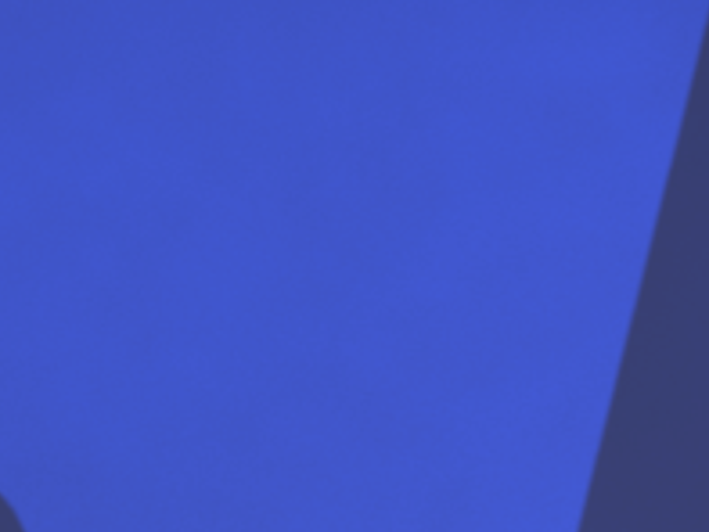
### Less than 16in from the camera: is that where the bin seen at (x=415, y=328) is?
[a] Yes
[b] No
a

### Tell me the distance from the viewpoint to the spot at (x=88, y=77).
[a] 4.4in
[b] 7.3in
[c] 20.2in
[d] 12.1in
d

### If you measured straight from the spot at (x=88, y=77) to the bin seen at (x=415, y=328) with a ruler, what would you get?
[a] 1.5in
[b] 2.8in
b

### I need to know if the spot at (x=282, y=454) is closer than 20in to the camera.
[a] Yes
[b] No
a

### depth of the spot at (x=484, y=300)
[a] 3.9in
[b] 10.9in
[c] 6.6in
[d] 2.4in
b

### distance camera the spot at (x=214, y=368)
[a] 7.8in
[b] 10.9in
b

